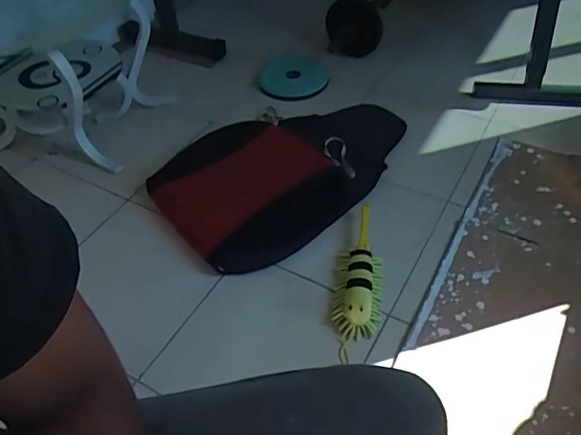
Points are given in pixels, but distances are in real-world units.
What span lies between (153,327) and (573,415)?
0.87 meters

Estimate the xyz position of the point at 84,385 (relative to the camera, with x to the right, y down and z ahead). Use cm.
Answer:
(-15.4, 12.6, 37.8)

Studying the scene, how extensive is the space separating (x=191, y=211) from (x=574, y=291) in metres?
0.94

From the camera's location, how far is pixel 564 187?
133.2 cm

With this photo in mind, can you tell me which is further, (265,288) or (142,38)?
(142,38)

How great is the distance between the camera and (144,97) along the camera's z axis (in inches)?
70.23

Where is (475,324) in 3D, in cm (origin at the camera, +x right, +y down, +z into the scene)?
(39.9, 23.0, 108.7)

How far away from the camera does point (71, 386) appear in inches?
14.65

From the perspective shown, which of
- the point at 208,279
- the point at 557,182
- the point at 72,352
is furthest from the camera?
the point at 557,182

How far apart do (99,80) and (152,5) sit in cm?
46.0

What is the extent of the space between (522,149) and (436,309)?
0.62m

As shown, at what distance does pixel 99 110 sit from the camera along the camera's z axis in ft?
5.42

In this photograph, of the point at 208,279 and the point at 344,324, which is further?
the point at 208,279

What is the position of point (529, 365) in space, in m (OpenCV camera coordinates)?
(0.479, 0.296, 1.011)

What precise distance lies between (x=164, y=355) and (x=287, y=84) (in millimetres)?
1036

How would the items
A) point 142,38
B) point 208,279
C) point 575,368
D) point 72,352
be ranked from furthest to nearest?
point 142,38 > point 208,279 > point 575,368 > point 72,352

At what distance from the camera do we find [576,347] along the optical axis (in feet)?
3.43

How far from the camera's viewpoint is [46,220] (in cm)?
34.7

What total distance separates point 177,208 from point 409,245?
0.61 meters

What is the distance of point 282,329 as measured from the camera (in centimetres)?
111.2

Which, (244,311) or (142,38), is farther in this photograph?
(142,38)

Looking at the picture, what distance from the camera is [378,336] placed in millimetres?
1067

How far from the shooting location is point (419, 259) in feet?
4.05
